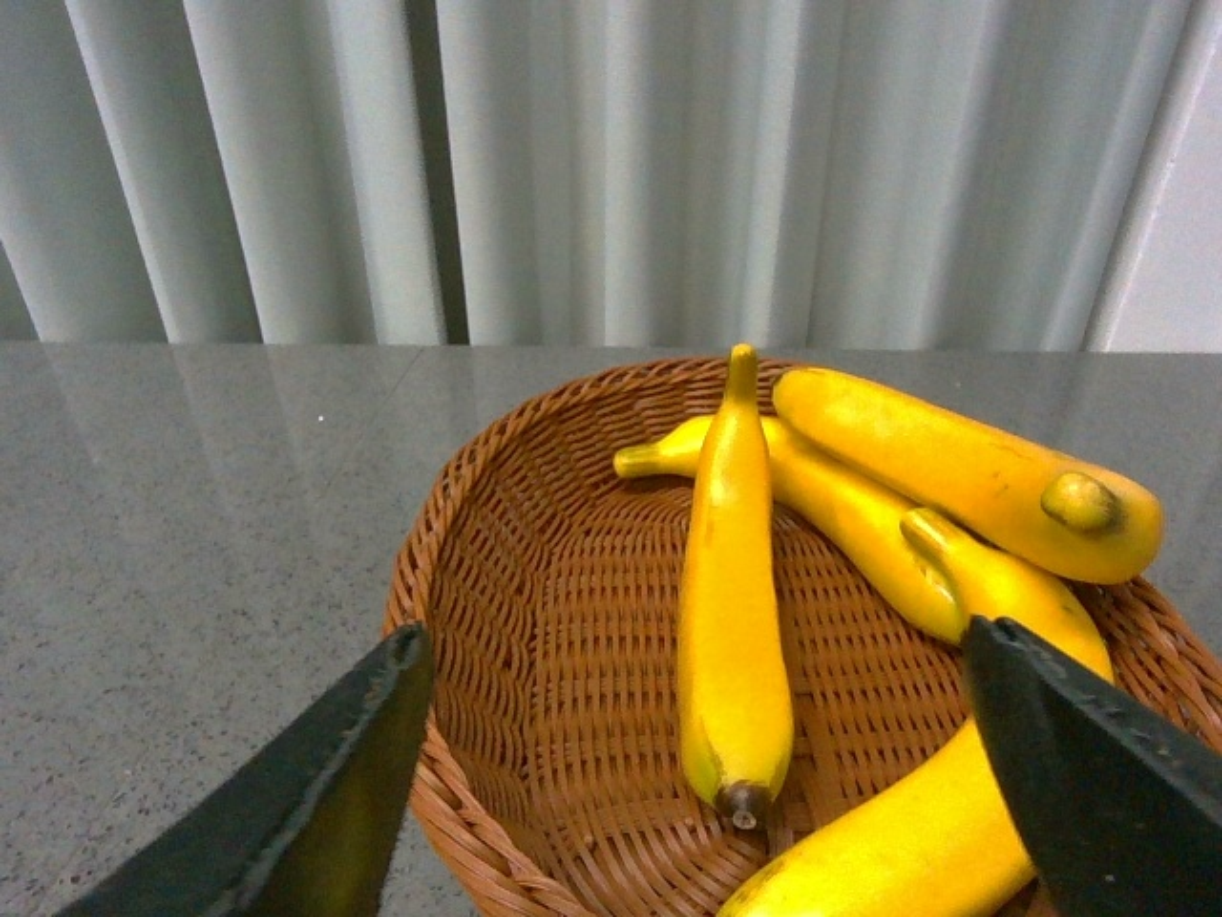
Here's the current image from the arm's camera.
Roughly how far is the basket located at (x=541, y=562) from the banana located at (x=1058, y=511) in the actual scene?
Approximately 216mm.
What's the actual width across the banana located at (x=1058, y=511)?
Approximately 35mm.
